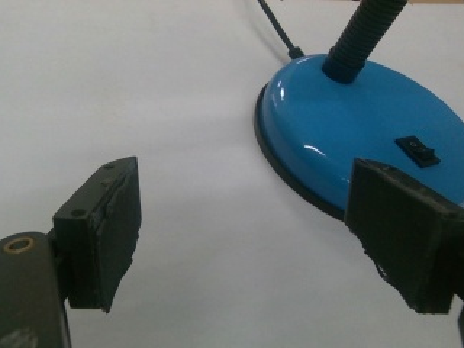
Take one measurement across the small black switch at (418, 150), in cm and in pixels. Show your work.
Actual size ≈ 2.2 cm
Edges: (404, 136), (433, 165)
Apparent size = √((433 - 404)² + (165 - 136)²) = 41 px
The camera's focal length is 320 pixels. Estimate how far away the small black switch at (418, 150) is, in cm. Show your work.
Depth = focal length · actual size / apparent size = 320 · 2.2 / 41 = 17.2 cm
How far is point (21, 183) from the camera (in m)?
0.146
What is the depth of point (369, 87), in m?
0.211
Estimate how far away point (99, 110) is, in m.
0.186
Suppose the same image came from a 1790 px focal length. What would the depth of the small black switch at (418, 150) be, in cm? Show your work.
Depth = focal length · actual size / apparent size = 1790 · 2.2 / 41 = 96.0 cm
